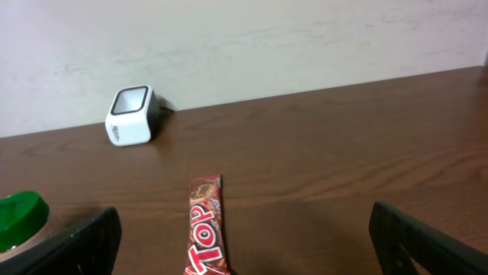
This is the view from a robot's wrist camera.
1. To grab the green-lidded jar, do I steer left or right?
Left
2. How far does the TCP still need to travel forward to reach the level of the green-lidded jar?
11.3 cm
